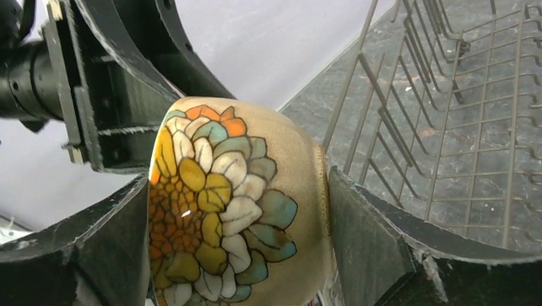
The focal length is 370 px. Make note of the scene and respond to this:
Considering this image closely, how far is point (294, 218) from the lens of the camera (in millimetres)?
134

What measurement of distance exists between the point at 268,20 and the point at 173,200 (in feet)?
2.07

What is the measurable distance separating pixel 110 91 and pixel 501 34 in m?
0.56

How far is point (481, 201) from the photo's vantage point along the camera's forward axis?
16.35 inches

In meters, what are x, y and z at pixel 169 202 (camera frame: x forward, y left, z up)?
(0.128, 0.036, -0.018)

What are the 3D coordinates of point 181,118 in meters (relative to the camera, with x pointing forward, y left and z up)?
(0.140, 0.035, 0.013)

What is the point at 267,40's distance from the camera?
28.18 inches

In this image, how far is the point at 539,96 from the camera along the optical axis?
448 millimetres

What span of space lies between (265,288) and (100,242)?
0.223 ft

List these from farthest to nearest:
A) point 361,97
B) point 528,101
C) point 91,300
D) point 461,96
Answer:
point 361,97 > point 461,96 > point 528,101 > point 91,300

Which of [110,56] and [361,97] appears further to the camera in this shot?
[361,97]

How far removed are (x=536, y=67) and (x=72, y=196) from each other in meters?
0.79

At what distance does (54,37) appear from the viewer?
0.593ft

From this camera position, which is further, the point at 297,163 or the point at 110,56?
the point at 110,56

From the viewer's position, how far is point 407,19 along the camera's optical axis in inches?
15.51

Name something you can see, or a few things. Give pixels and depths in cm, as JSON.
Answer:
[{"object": "painted flower", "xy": [230, 211], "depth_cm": 13.0}, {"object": "dish rack", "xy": [484, 101], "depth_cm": 47.5}]

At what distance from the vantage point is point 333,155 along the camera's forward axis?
1.872 feet

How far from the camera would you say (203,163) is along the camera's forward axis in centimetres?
13.1
